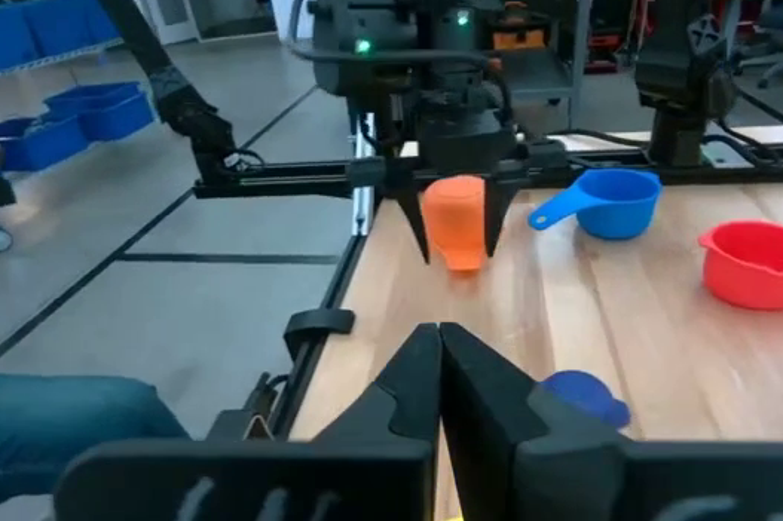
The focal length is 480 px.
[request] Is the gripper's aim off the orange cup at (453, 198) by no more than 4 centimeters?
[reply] no
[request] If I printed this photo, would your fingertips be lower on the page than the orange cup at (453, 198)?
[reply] yes
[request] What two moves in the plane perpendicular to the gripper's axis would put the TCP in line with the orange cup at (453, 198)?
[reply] right 5.4 centimeters, down 5.6 centimeters
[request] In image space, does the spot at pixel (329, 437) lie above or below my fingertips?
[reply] below
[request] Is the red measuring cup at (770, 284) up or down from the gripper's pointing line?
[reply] down
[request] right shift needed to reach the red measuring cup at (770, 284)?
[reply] yes
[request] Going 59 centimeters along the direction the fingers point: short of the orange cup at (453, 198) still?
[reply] no
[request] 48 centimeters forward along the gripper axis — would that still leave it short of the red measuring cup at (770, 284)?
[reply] no
